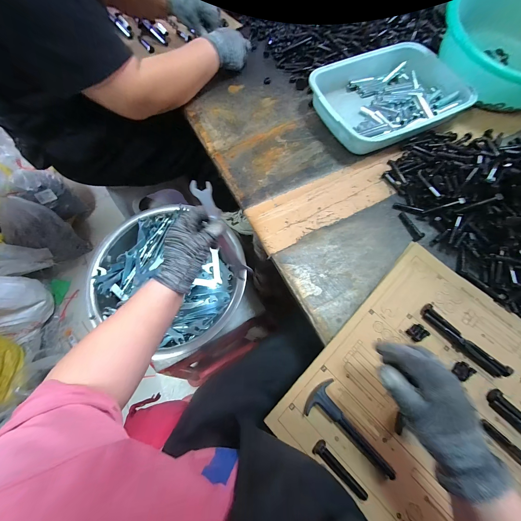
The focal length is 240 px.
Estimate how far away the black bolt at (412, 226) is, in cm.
43.5
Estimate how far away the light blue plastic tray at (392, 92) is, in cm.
53.9
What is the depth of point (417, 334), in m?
0.353
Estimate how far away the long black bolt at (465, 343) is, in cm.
35.1
